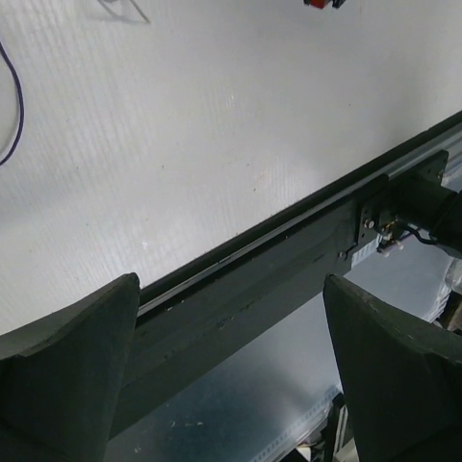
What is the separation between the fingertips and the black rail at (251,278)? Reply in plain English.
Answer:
From the end effector fingertips to the black rail at (251,278) it is 265 mm.
